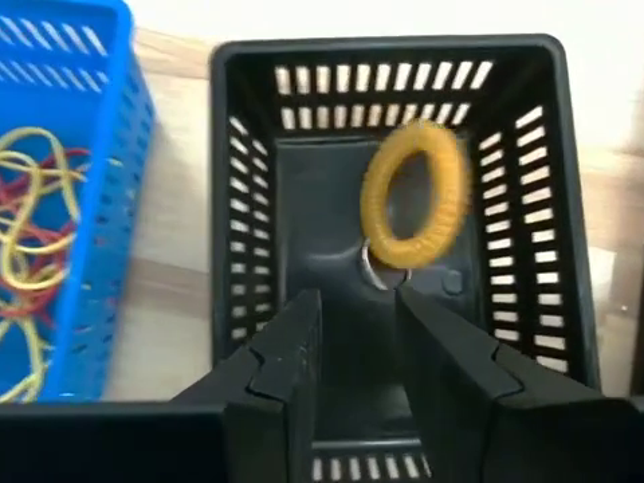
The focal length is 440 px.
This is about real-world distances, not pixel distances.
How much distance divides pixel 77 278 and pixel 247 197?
57mm

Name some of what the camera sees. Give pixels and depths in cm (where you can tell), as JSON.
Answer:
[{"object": "yellow coiled ring", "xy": [415, 195]}, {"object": "black basket", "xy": [509, 201], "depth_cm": 16.2}]

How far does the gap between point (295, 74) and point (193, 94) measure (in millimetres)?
67

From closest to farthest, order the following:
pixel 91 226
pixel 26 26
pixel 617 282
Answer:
1. pixel 91 226
2. pixel 26 26
3. pixel 617 282

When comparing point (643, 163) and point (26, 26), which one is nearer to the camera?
point (26, 26)

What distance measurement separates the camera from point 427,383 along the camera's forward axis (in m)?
0.09

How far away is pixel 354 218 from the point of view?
0.597 ft

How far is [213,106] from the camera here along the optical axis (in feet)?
0.44

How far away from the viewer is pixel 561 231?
135mm

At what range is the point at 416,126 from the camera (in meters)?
0.16

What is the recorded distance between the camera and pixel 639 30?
0.19 m

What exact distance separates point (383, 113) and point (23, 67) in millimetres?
144

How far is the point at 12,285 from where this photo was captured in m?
0.16

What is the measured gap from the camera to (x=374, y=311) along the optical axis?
17.8 centimetres

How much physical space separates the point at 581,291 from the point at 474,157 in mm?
75

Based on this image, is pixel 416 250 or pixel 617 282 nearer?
pixel 416 250

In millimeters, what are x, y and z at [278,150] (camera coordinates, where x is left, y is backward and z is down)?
(18, -184, -38)

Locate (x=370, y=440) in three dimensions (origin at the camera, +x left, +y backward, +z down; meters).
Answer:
(-0.019, -0.173, 0.079)
